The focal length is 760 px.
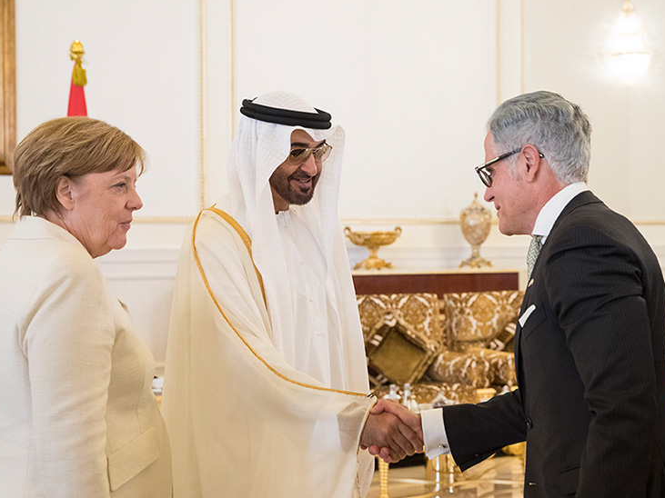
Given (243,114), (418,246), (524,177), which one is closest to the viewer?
(524,177)

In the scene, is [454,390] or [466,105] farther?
[466,105]

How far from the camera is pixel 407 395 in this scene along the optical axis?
5.00m

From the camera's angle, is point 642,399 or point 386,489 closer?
point 642,399

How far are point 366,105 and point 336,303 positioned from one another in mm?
4320

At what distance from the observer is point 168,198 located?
19.9ft

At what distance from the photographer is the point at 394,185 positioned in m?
6.86

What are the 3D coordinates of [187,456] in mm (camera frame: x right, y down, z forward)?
(-446, 641, 2336)

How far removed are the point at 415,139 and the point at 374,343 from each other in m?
2.16

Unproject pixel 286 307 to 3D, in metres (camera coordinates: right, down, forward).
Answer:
(-0.15, 0.19, 2.50)

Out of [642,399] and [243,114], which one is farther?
[243,114]

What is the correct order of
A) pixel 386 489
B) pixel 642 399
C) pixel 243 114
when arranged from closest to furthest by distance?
pixel 642 399 < pixel 243 114 < pixel 386 489

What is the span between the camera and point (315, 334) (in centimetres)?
260

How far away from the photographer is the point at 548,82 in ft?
24.2

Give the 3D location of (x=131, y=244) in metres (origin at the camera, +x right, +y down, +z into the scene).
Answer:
(-1.57, -0.03, 5.94)

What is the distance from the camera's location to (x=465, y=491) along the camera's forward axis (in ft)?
16.5

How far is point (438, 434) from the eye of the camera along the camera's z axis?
2326 millimetres

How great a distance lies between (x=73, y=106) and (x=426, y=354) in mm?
3079

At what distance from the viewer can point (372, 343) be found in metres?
5.72

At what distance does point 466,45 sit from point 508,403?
546 centimetres

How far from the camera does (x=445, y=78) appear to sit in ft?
23.1

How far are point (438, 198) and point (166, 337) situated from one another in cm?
276

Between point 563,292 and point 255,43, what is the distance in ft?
17.2
